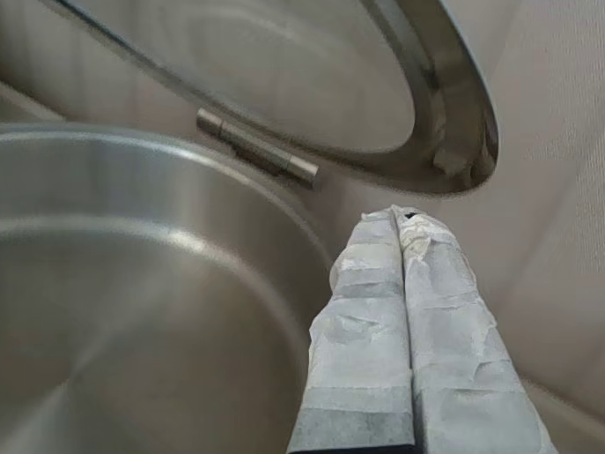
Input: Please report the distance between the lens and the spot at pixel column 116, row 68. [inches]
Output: around 20.4 inches
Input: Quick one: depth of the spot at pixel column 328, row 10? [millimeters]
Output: around 372 millimeters
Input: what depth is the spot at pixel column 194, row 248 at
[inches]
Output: around 16.5 inches
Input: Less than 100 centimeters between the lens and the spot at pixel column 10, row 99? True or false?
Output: true
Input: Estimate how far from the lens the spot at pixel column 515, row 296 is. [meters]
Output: around 0.392 meters
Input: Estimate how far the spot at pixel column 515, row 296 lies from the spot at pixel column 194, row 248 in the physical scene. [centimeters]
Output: around 23.6 centimeters
